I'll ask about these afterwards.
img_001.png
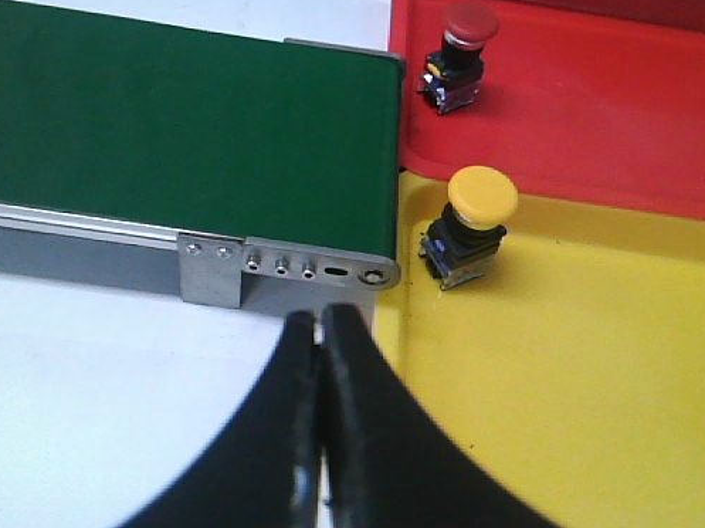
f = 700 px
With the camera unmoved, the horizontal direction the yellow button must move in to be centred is left.
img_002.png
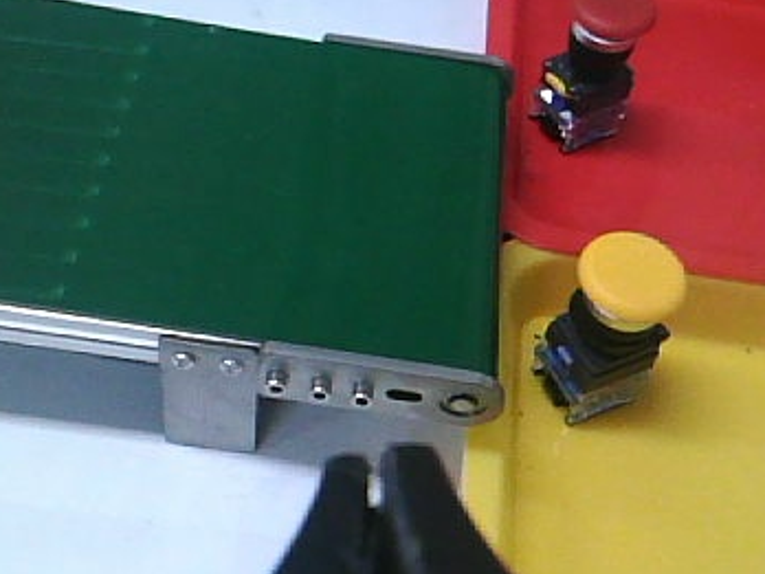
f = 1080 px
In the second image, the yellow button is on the right.
